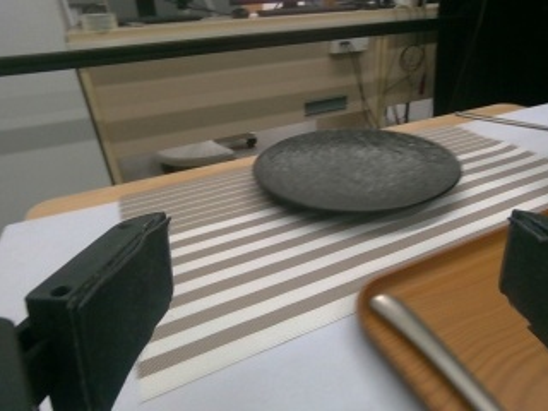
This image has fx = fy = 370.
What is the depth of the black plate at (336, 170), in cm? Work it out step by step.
Actual span ≈ 19.7 cm
Edge pixels: (254, 171), (459, 171)
Apparent span = 459 - 254 = 205 px
Distance = focal length × actual span / apparent span = 370 × 19.7 / 205 = 35.6 cm
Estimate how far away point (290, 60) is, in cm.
144.5
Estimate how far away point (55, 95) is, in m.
1.149
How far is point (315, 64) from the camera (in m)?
1.492
